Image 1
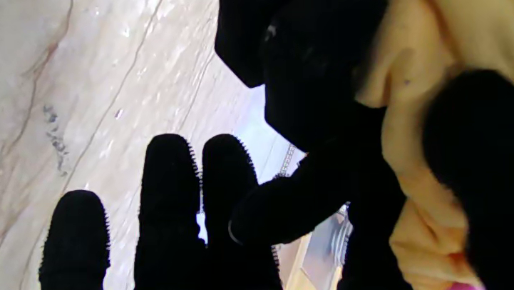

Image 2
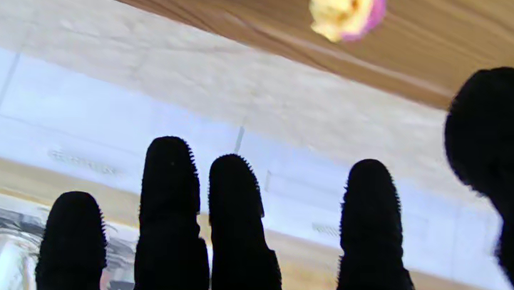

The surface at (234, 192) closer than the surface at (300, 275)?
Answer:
Yes.
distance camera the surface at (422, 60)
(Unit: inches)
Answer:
8.5 inches.
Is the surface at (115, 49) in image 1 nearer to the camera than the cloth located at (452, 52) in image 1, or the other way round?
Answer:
The cloth located at (452, 52) in image 1.
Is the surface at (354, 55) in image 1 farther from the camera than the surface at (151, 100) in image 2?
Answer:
No.
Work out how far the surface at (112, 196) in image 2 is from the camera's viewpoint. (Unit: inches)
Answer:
18.5 inches.
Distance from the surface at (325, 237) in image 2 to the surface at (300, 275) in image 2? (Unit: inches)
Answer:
2.4 inches.
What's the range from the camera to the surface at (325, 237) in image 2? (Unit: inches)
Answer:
21.0 inches.
